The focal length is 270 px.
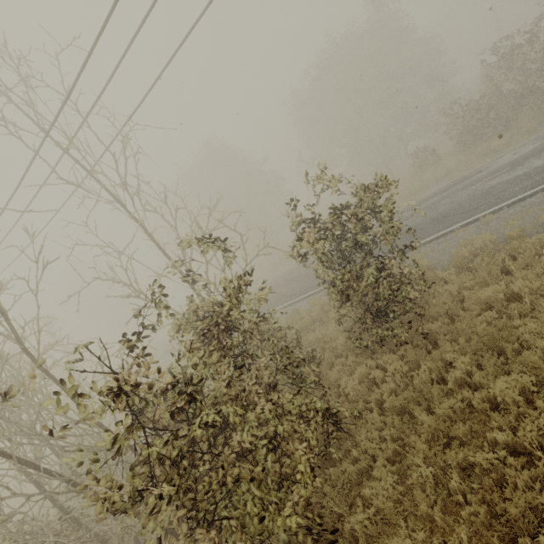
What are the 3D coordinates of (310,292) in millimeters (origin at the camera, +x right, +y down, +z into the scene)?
(2224, 1197, 15641)

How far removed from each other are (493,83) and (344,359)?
74.2ft

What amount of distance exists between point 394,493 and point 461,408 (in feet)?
6.62

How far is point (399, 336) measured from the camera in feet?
21.8

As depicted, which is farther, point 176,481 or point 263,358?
point 263,358

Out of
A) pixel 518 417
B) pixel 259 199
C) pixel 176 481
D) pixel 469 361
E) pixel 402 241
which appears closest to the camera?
pixel 176 481

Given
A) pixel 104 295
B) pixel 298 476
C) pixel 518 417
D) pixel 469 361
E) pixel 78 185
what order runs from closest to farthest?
pixel 298 476
pixel 518 417
pixel 469 361
pixel 78 185
pixel 104 295

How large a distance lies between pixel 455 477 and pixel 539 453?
128 centimetres

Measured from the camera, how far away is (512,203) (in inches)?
421

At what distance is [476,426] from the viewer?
16.9 ft

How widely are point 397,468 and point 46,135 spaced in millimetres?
11768

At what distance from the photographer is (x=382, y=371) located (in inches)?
294

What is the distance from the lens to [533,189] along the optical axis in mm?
10508

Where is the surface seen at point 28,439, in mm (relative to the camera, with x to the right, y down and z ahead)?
(-4903, 3363, 5477)

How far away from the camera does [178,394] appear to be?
3.54 m

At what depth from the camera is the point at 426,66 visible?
3069 cm

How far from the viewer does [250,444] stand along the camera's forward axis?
4.32 meters

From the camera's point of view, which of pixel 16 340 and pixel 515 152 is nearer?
pixel 16 340

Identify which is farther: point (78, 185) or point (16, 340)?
point (78, 185)

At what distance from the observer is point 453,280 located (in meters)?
8.88
